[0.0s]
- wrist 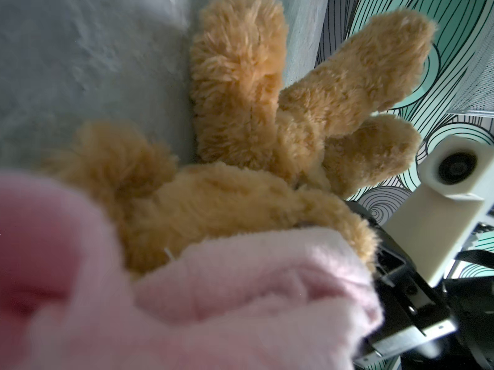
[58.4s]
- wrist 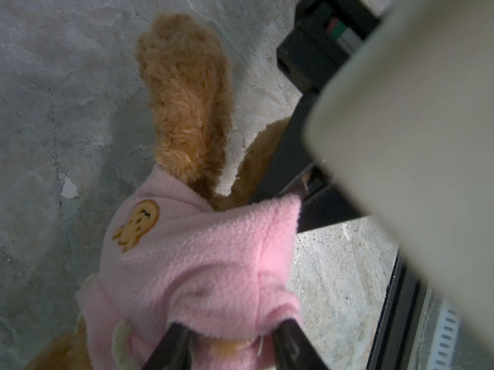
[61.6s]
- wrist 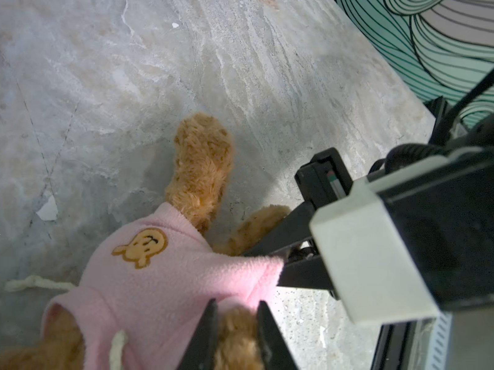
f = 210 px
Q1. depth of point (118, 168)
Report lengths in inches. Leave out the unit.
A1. 8.0

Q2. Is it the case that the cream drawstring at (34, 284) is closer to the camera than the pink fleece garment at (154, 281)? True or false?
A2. false

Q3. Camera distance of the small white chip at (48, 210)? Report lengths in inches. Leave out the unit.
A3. 6.7

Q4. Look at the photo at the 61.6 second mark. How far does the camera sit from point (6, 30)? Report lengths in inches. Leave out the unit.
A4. 7.4

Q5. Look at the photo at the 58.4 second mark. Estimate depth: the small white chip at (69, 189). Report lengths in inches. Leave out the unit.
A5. 7.7

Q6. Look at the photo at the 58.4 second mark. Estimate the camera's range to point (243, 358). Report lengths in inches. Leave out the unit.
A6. 3.0

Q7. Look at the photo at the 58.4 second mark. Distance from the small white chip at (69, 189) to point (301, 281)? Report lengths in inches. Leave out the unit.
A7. 10.7

